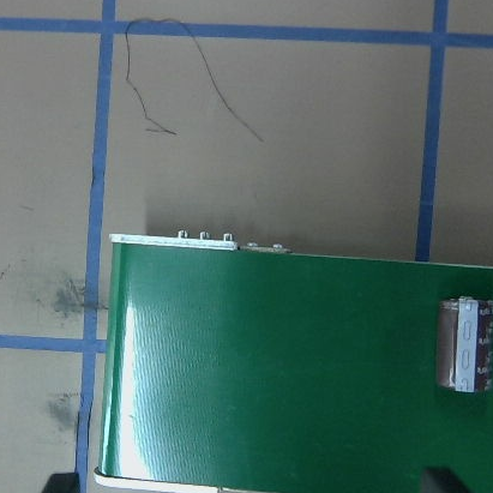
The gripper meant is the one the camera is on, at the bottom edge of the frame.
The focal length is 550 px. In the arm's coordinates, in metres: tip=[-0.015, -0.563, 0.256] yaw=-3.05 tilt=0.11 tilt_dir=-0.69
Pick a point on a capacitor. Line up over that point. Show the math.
Capacitor: pixel (467, 318)
Where the gripper would land: (246, 366)
Gap right in the picture ~ 0.130 m
Gap up in the picture ~ 0.030 m
Picture right, in the arm's axes = (cos(yaw), sin(yaw)) = (cos(-3.05), sin(-3.05)) = (-0.996, -0.091)
Picture up, in the arm's axes = (-sin(yaw), cos(yaw)) = (0.091, -0.996)
Move = gap right * picture right + gap up * picture up = 0.130 * (-0.996, -0.091) + 0.030 * (0.091, -0.996) = (-0.127, -0.042) m
New position = tip + move = (-0.015, -0.563) + (-0.127, -0.042) = (-0.142, -0.605) m
Distance to move = sqrt((-0.127)**2 + (-0.042)**2) = 0.134 m
Lined up before moving (within 0.02 m)? 0.134 >= 0.02, so no
